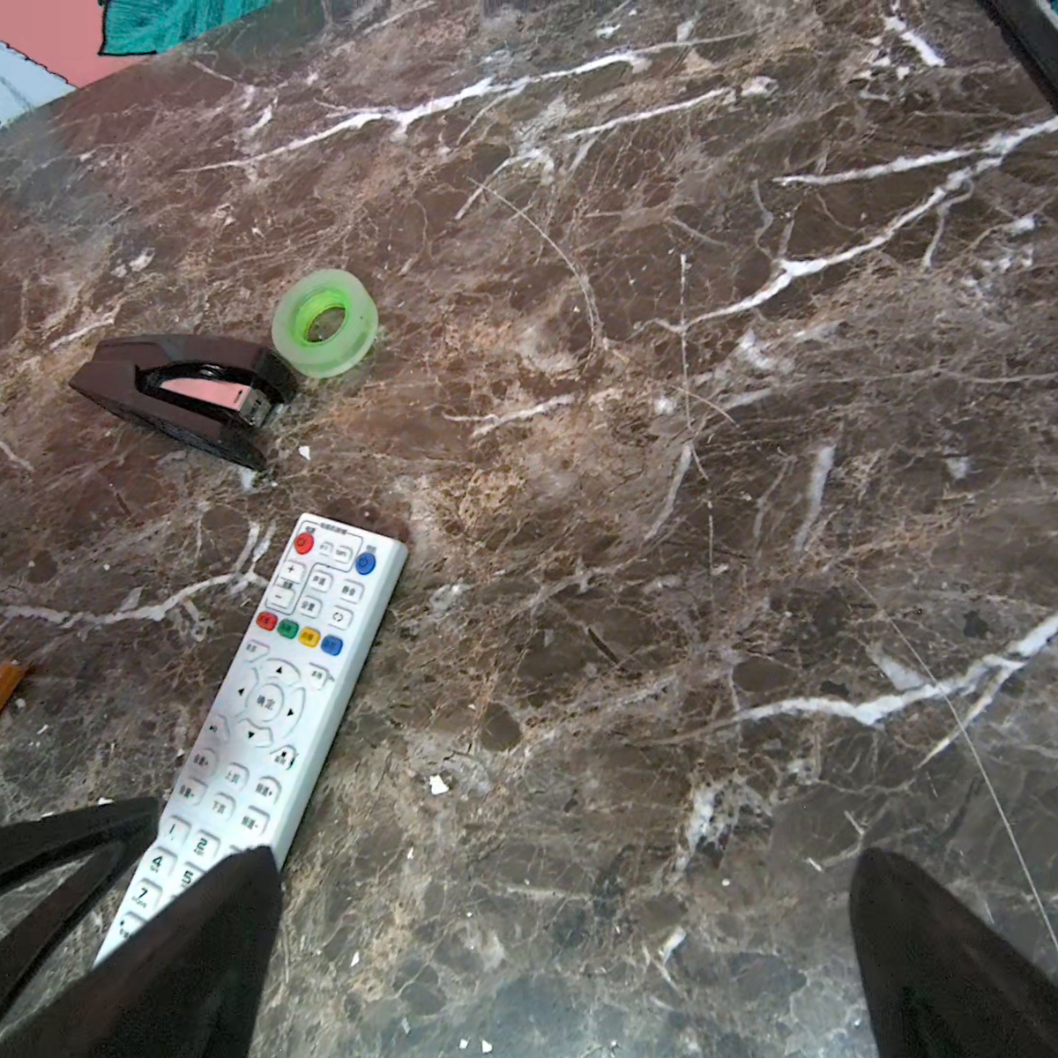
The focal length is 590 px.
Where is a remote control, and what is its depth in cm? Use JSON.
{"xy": [270, 725], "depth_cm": 22.6}
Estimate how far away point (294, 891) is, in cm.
22.6
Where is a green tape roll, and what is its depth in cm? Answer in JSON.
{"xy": [329, 292], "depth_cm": 29.4}
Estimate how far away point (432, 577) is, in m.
0.25
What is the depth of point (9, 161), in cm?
40.0
